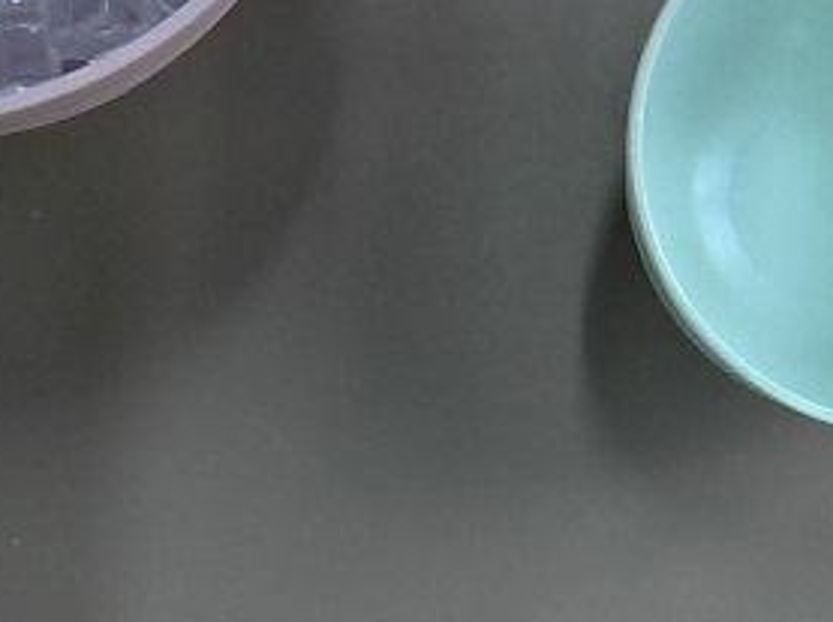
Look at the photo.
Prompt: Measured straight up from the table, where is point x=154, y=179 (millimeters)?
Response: 0 millimeters.

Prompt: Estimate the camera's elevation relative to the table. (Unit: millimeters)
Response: 371 millimeters.

